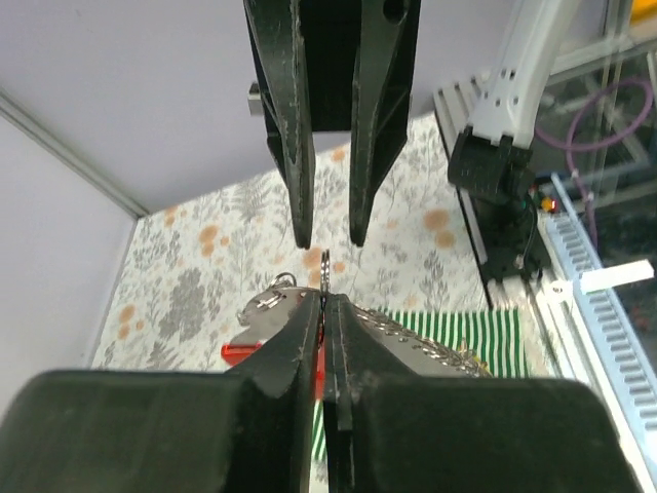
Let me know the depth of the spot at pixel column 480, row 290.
51.1 cm
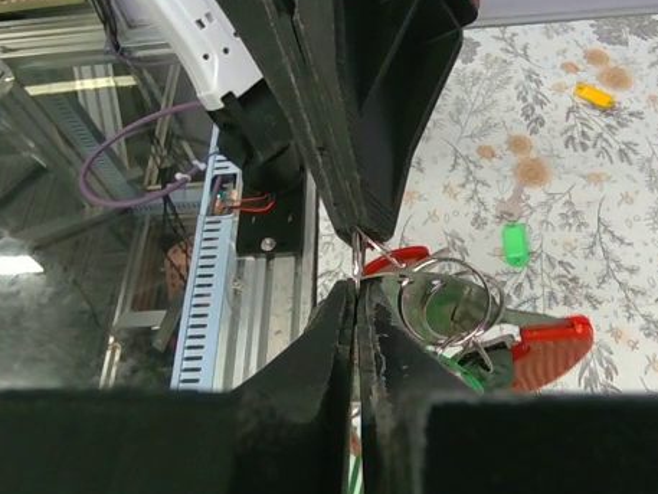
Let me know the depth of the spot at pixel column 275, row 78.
15.7 cm
